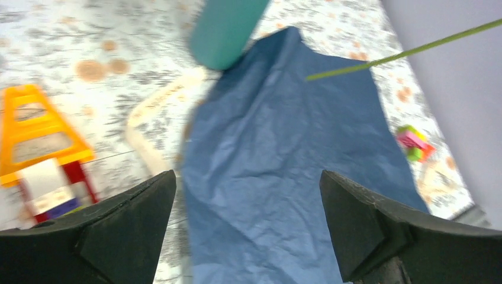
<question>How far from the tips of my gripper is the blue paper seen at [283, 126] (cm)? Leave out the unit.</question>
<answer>34.9</answer>
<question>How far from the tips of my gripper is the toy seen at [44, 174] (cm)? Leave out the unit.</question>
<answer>25.3</answer>
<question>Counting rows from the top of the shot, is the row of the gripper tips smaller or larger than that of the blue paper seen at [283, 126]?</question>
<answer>larger</answer>
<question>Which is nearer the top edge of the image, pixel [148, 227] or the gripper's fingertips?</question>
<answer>the gripper's fingertips</answer>
